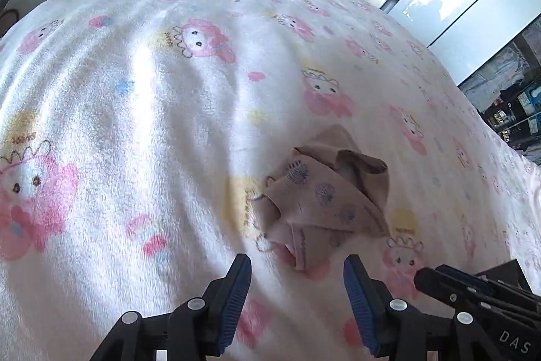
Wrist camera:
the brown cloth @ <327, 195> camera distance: 6.8 inches
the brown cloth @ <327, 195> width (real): 3.3 inches
